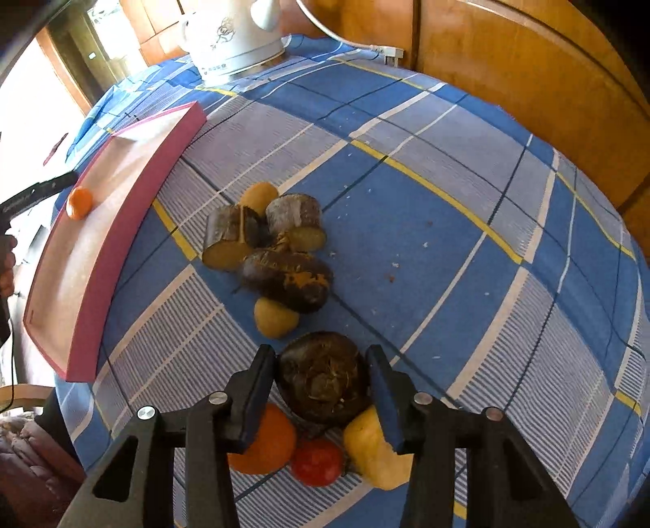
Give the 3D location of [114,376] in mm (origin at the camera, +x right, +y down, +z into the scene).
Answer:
(-153, 69, 130)

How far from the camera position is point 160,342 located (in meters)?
0.138

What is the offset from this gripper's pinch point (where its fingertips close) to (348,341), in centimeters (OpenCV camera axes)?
(1.2, -1.0, -1.7)

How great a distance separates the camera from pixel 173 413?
0.068 metres

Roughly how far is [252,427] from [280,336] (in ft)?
0.196

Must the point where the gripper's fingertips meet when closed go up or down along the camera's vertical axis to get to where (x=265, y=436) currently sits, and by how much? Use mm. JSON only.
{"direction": "down", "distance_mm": 27}

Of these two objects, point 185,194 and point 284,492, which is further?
point 185,194

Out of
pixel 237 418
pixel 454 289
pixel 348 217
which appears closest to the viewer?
pixel 237 418

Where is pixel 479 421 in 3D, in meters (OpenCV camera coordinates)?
(0.054, 0.047, 0.062)

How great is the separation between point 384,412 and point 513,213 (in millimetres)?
179

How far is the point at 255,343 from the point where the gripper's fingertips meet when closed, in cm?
3.8

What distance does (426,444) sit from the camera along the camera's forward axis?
0.055 meters

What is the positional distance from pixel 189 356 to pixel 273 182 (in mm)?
137

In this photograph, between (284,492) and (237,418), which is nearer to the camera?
(237,418)

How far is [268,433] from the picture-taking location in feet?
0.293

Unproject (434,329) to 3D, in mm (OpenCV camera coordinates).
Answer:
(65, 26, 130)

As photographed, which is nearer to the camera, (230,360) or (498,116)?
(230,360)

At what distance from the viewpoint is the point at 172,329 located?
0.461ft

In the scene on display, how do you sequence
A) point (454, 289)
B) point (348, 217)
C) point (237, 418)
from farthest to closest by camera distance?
point (348, 217) > point (454, 289) > point (237, 418)

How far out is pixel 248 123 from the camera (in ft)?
0.685

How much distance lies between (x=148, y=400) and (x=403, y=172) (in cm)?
24.4

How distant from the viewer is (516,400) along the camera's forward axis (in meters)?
0.105

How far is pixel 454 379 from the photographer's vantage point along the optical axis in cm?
11.8

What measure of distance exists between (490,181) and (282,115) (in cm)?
20.4

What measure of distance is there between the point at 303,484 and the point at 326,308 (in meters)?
0.103

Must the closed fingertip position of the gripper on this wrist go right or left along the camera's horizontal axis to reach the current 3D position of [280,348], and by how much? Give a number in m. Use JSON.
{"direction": "left", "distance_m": 0.022}

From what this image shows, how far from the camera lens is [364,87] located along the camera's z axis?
220 mm
